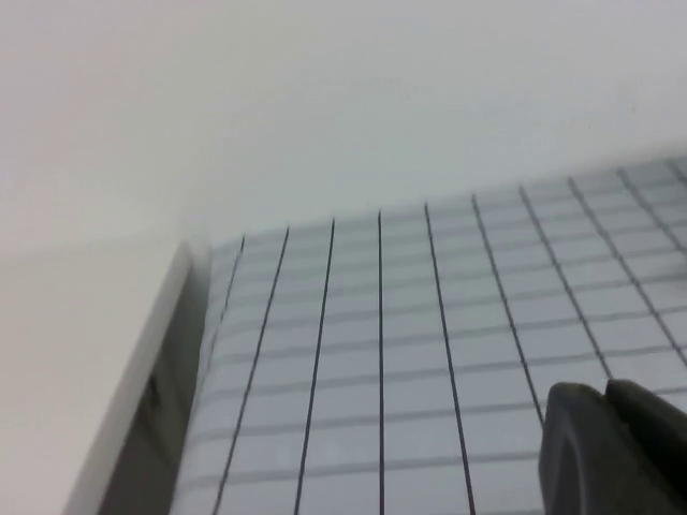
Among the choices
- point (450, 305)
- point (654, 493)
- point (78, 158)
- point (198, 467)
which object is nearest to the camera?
point (654, 493)

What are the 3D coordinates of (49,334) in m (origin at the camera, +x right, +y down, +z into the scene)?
(-0.261, 0.063, 0.581)

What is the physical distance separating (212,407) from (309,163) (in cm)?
27.3

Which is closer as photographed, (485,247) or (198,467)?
(198,467)

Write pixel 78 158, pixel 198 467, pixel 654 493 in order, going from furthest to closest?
pixel 78 158
pixel 198 467
pixel 654 493

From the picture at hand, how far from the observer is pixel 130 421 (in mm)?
497

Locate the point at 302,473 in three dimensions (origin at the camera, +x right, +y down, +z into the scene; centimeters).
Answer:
(-2.7, 13.0, 40.3)

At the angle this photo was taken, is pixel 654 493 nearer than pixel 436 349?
Yes

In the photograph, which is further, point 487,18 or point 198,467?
point 487,18

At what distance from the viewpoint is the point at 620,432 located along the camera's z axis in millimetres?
93

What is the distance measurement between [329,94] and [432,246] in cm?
17.1

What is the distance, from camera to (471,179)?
65.9 centimetres

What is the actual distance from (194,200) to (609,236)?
1.299 feet

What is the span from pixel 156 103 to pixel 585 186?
0.415 meters

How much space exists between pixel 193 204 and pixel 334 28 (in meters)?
0.228

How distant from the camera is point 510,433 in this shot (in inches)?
15.51

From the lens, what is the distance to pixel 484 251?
1.884 ft

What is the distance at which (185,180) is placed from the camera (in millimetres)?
658

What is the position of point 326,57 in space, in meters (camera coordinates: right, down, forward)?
(-0.017, -0.186, 0.591)

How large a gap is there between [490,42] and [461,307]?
0.246m

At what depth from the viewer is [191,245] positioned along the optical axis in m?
0.699

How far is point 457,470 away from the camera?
1.244 feet

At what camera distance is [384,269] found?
586 mm
